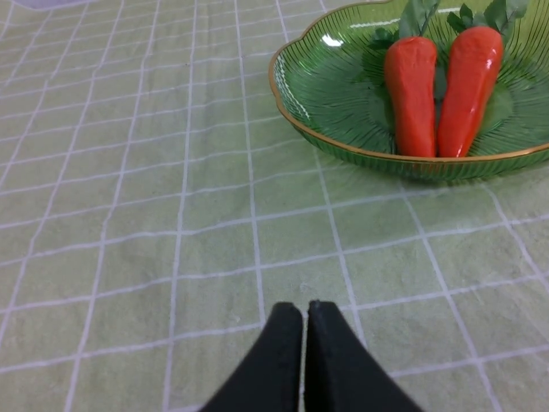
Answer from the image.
From where the camera is, is the point at <502, 174> the more distant one compared to the point at <506, 333>?
(1) No
(2) Yes
(2)
Report the depth value at the point at <472, 180>.
(1) 316 mm
(2) 148 mm
(3) 216 mm
(4) 101 mm
(1)
Estimate depth: the point at <151, 270>.
(1) 301 mm
(2) 656 mm
(1)
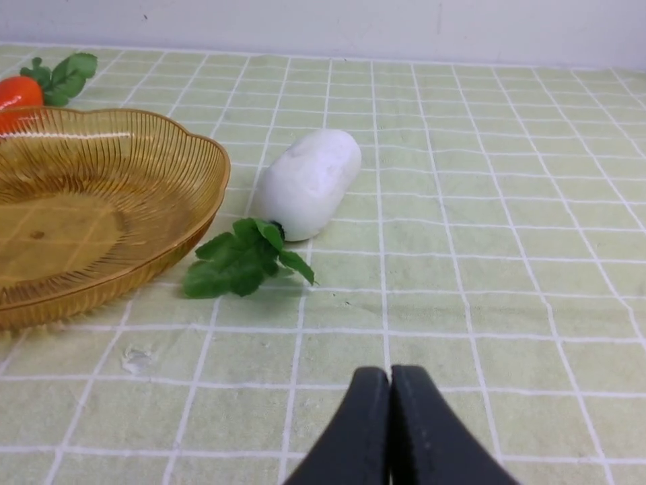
From where the camera is, is the point at <533, 190> the more distant one compared to the point at <381, 272>?
(1) Yes
(2) No
(1)
Report the depth value at the point at <637, 224>.
(1) 3313 mm
(2) 479 mm
(3) 1738 mm
(4) 912 mm
(2)
Estimate depth: the point at <17, 384>.
(1) 523 mm
(2) 321 mm
(2)
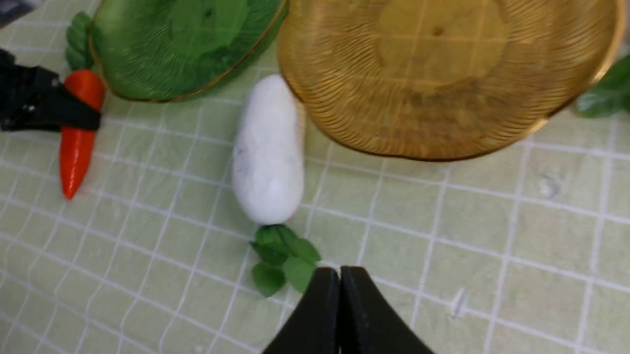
From where the camera is, is the point at <276, 234> the more distant one compared to the point at <14, 290>?
(1) No
(2) Yes
(1)
Report the depth value at the point at <388, 338>.
(1) 49 mm
(2) 80 mm
(2)
Estimate depth: the point at <349, 287>.
(1) 101 mm
(2) 488 mm
(3) 1071 mm
(4) 223 mm
(1)
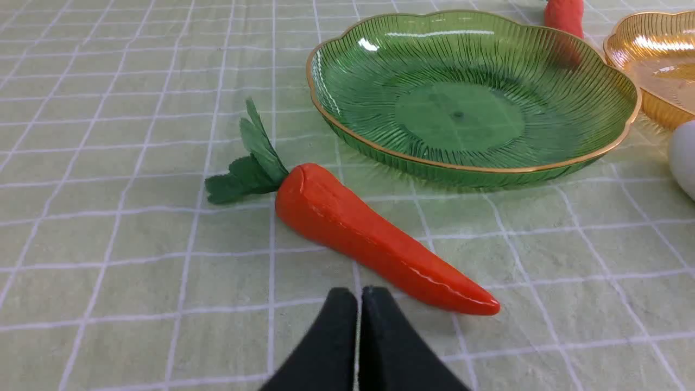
From where the camera is, is the point at <671, 295> the more distant one compared to the point at <440, 189>?
(1) No
(2) Yes
(1)
Report the depth value at the point at <568, 365>.
(1) 142 mm
(2) 236 mm
(2)
Estimate depth: the point at <79, 360>.
(1) 122 mm
(2) 234 mm
(3) 451 mm
(2)
